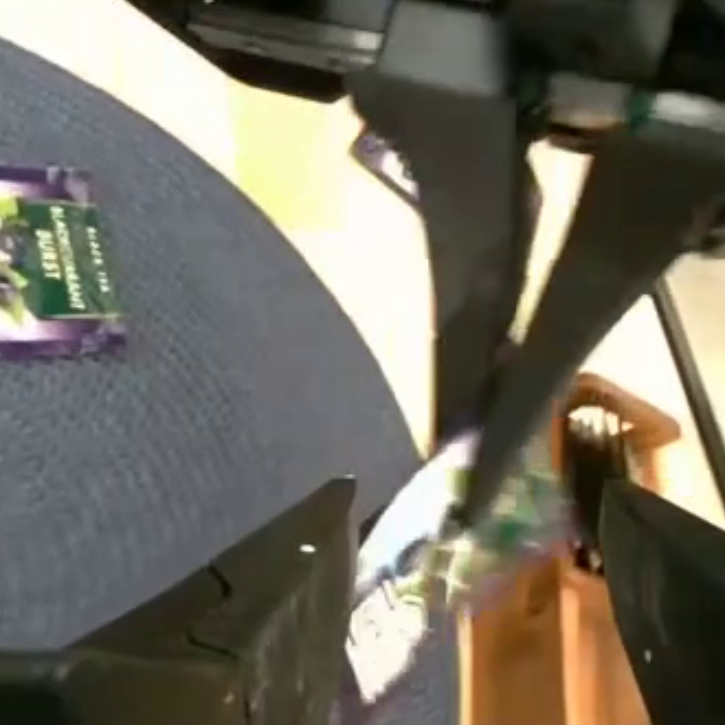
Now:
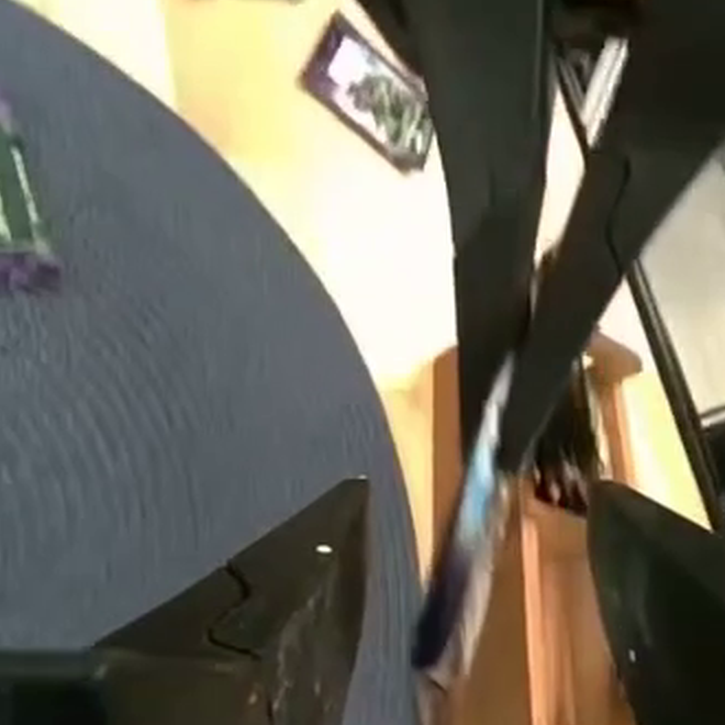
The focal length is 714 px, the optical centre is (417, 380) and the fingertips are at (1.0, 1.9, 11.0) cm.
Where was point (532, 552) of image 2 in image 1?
[572, 624]
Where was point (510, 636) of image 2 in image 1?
[549, 708]
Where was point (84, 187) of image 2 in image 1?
[151, 259]
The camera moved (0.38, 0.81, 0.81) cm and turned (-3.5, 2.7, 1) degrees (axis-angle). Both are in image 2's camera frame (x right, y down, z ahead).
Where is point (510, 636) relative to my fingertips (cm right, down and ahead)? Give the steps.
In image 1: (549, 708)
Lens distortion: small, but there's too little parallax to triangulate reliably
Estimated depth ≈ 24.2 cm
Right of the camera = (x − centre x) × depth ÷ focal length = (510 − 417) × 24.2 ÷ 714 = 3.2 cm
Down from the camera = (y − centre y) × depth ÷ focal length = (636 − 380) × 24.2 ÷ 714 = 8.7 cm
From the fingertips = (right, down, depth) − fingertips = (3.2, 8.7, 24.2) − (1.0, 1.9, 11.0) = (2.2, 6.8, 13.2) cm
Would closing now pinch that exact spot? no
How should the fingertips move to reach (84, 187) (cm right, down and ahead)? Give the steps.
In image 1: (151, 259)
Lens distortion: small
With the camera's turn undone = (151, 259) rotated by (3.5, -2.7, -1) degrees = (106, 216)
Shift in y = 216 − 187 = 29 px
Pixels from centre = 216 − 380 = -164 px
Depth = (focal length × move down − pixels from centre × move ahead) ÷ shift = (714 × 0.81 − (-164) × 0.81) ÷ 29 = (578.34 − (-132.84)) ÷ 29 = 711.18 ÷ 29 = 24.5 cm
Right of the camera = (x − centre x) × depth ÷ focal length = (84 − 417) × 24.5 ÷ 714 = -11.4 cm
Down from the camera = (y − centre y) × depth ÷ focal length = (187 − 380) × 24.5 ÷ 714 = -6.6 cm
From the fingertips = (right, down, depth) − fingertips = (-11.4, -6.6, 24.5) − (1.0, 1.9, 11.0) = (-12.4, -8.5, 13.5) cm
Would closing now pinch that exact spot? no
